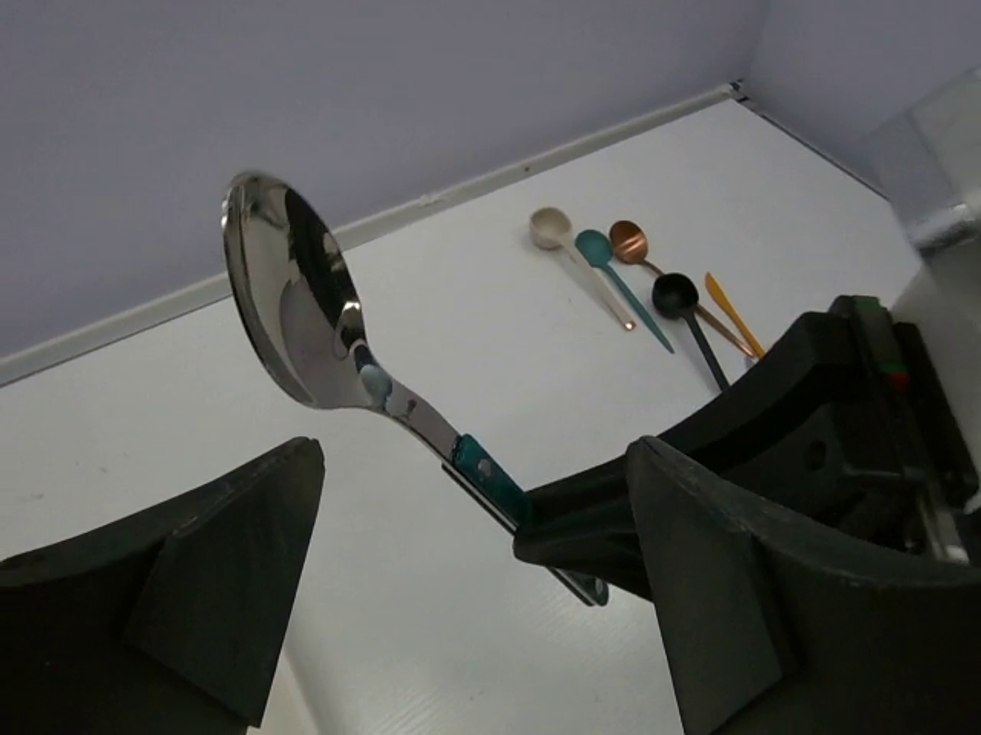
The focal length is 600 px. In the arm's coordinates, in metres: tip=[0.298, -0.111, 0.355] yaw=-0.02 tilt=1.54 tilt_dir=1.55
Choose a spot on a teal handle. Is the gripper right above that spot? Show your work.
Teal handle: at (471, 460)
Spot straight below the gripper: (478, 692)
Error right in the image ~ 0.000 m
Error up in the image ~ 0.013 m
Image right, in the arm's axes = (cos(yaw), sin(yaw)) = (cos(-0.02), sin(-0.02)) = (1.000, -0.020)
Image up, in the arm's axes = (-sin(yaw), cos(yaw)) = (0.020, 1.000)
Move = error right * image right + error up * image up = 0.000 * (1.000, -0.020) + 0.013 * (0.020, 1.000) = (0.000, 0.013) m
Goal = tip + move = (0.298, -0.111) + (0.000, 0.013) = (0.298, -0.098) m
Length of the move = sqrt(0.000**2 + 0.013**2) = 0.013 m
Lined up (within 0.02 m)? 0.013 < 0.02, so yes
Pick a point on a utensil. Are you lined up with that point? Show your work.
Utensil: at (298, 302)
Spot straight below the gripper: (478, 692)
Error right in the image ~ -0.039 m
Error up in the image ~ 0.019 m
Image right, in the arm's axes = (cos(yaw), sin(yaw)) = (cos(-0.02), sin(-0.02)) = (1.000, -0.020)
Image up, in the arm's axes = (-sin(yaw), cos(yaw)) = (0.020, 1.000)
Move = error right * image right + error up * image up = -0.039 * (1.000, -0.020) + 0.019 * (0.020, 1.000) = (-0.039, 0.020) m
Goal = tip + move = (0.298, -0.111) + (-0.039, 0.020) = (0.259, -0.091) m
Length of the move = sqrt((-0.039)**2 + 0.020**2) = 0.044 m
Lined up (within 0.02 m)? 0.044 >= 0.02, so no
